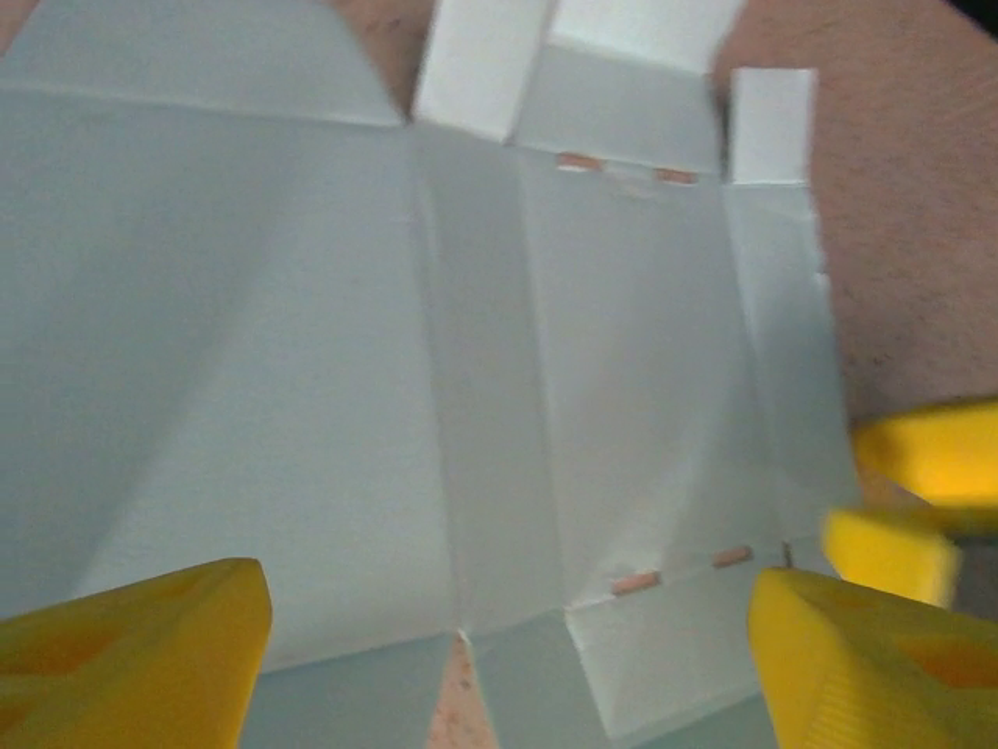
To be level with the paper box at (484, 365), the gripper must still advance 100 millimeters.
